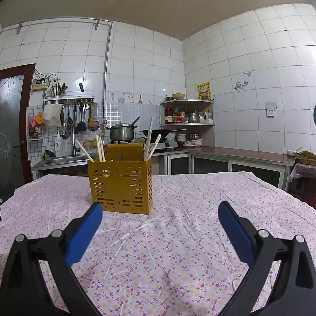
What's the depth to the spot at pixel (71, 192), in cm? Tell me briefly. Close to 45.4 centimeters.
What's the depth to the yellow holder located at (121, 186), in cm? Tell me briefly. Close to 34.1 centimeters.
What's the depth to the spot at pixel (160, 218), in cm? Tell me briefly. Close to 32.1 centimeters.
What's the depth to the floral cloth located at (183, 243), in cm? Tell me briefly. Close to 23.4 centimeters.
